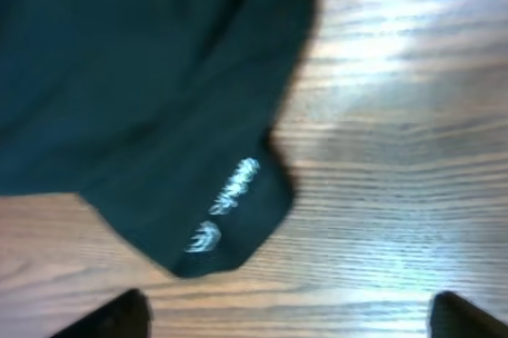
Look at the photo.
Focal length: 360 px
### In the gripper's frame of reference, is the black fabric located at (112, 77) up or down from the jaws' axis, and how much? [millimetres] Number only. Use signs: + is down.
-38

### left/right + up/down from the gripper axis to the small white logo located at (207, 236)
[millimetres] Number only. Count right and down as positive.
[-51, 52]

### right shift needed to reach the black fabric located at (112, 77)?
Nope.

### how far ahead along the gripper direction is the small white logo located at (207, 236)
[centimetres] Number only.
11.3

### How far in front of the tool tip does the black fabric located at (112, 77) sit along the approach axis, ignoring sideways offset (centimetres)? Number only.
14.0

